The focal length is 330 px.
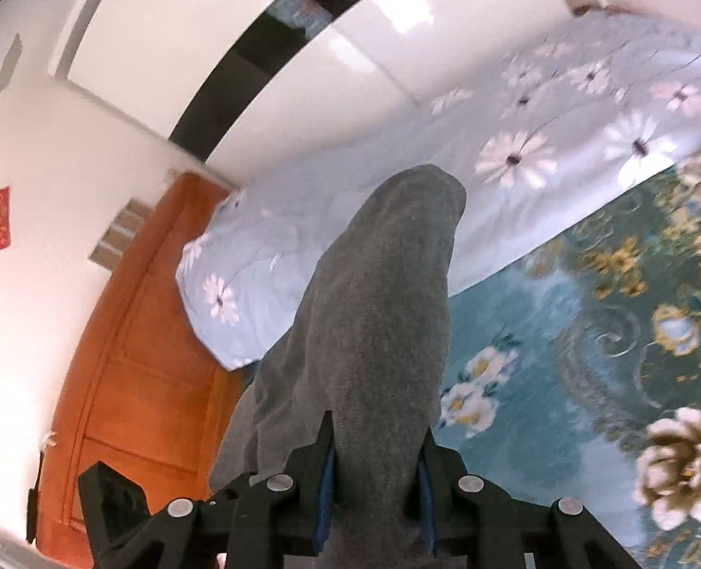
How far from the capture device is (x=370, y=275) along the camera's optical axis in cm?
13.9

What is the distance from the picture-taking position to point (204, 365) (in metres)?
1.089

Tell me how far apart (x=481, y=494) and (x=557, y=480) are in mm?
428

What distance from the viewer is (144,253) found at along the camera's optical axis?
1.170 meters

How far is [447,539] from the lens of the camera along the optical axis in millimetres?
57

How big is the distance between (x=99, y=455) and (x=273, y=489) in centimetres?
103.6

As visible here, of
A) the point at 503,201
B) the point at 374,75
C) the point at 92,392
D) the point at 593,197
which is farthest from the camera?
the point at 374,75

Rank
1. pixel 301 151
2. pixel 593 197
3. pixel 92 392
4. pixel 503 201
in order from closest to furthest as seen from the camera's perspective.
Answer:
pixel 593 197 → pixel 503 201 → pixel 92 392 → pixel 301 151

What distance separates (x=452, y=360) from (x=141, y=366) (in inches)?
37.96

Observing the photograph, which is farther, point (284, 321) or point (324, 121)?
point (324, 121)

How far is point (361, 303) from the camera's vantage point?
0.130 meters

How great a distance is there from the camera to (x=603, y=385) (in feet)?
1.184

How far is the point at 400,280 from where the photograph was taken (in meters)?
0.133

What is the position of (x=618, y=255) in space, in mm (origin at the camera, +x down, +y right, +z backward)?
(-67, 456, -435)

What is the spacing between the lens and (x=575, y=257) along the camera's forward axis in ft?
1.645

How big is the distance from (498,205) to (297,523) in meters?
0.682

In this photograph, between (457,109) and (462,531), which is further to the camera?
(457,109)

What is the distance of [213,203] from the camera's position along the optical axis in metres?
1.649

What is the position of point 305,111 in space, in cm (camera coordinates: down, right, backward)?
(-91.3, -24.1, -156.6)

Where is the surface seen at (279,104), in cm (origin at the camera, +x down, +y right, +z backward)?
(-95.7, -37.6, -154.2)

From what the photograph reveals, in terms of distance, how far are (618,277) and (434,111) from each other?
91.1 centimetres

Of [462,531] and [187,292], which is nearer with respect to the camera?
[462,531]

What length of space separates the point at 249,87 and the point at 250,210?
843mm
